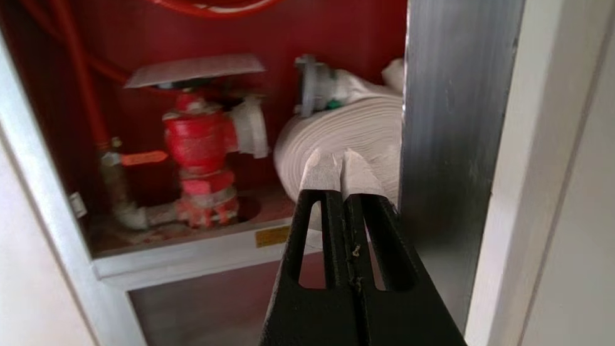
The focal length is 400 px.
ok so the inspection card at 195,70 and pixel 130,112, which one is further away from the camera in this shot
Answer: Pixel 130,112 is the more distant one.
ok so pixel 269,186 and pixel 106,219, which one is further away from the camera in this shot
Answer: Pixel 269,186 is the more distant one.
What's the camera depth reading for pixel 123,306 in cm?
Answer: Its depth is about 70.6 cm.
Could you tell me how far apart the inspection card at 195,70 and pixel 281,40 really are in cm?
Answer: Roughly 18.4 cm in a straight line.
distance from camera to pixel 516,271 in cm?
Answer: 66.7 cm or so.
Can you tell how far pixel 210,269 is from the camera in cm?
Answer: It's 71.3 cm away.
